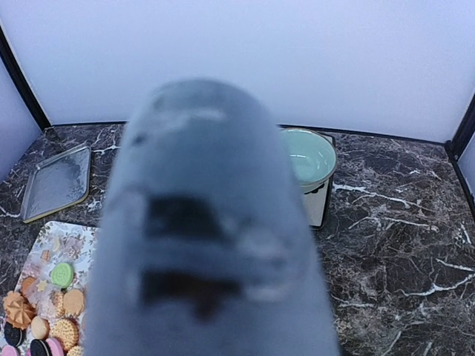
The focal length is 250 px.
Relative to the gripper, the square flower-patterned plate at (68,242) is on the left.
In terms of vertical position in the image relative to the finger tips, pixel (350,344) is further down.
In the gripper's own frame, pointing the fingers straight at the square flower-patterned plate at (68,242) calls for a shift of 281 mm left and 172 mm down.
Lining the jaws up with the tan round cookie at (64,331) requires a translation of 231 mm left and 215 mm down.
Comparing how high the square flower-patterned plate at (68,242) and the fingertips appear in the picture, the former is higher.
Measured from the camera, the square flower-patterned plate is 369 mm away.
